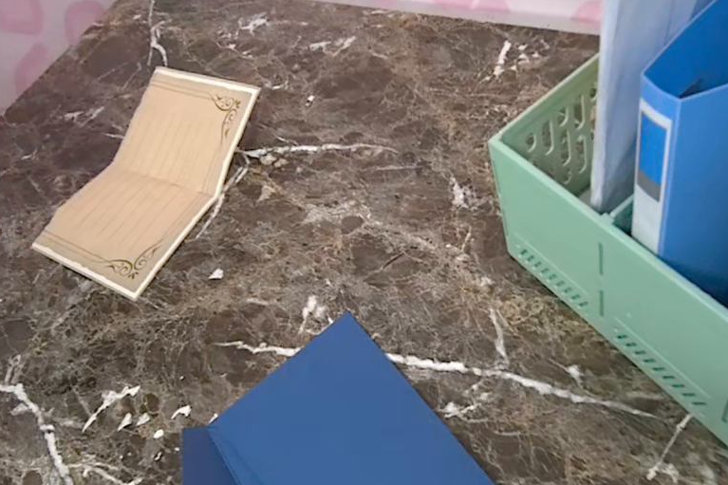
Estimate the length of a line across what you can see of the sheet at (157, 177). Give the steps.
True size ~ 18.6 cm
Opposite edges: (87, 277), (226, 80)
Size in pixels = sqrt((226 - 87)**2 + (277 - 80)**2) = 241 px
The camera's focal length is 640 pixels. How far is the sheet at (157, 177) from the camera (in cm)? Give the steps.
Depth = focal length * true size / size in pixels = 640 * 18.6 / 241 = 49.4 cm
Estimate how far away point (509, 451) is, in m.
0.344
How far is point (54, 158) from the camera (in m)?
0.586
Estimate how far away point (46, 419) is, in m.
0.430
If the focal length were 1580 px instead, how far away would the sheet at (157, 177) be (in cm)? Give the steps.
Depth = focal length * true size / size in pixels = 1580 * 18.6 / 241 = 121.9 cm
